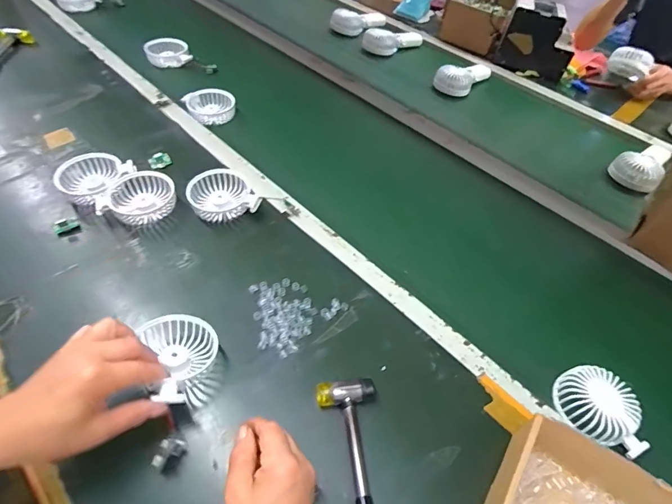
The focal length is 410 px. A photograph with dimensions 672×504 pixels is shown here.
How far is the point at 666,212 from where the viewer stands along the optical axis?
0.579 metres

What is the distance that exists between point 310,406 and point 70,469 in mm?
267

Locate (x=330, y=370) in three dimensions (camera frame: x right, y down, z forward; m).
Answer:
(-0.007, 0.138, 0.472)

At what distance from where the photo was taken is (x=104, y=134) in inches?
28.12

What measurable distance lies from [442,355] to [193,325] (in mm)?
297

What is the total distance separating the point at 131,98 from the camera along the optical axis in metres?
0.788

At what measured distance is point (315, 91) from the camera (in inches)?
42.67

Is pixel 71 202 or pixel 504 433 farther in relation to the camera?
pixel 71 202

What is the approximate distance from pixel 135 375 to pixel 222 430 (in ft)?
0.367

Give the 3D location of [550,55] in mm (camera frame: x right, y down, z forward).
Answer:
(553, -506, 1052)

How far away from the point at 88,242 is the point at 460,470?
551 mm

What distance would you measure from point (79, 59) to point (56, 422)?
2.771 ft

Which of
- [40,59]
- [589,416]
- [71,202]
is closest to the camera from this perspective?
[589,416]

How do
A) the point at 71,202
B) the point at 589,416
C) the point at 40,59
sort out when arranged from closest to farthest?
the point at 589,416
the point at 71,202
the point at 40,59

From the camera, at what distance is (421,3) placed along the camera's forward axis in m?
1.259

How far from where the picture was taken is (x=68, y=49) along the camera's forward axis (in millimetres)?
885

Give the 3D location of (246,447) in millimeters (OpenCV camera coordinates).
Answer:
(-78, 172, 358)

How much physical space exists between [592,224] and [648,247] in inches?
4.29

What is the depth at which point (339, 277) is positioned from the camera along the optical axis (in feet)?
1.802

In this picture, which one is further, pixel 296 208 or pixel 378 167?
pixel 378 167

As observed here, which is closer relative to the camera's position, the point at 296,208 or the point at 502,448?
the point at 502,448

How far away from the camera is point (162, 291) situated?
527 mm

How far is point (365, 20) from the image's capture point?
3.813 ft
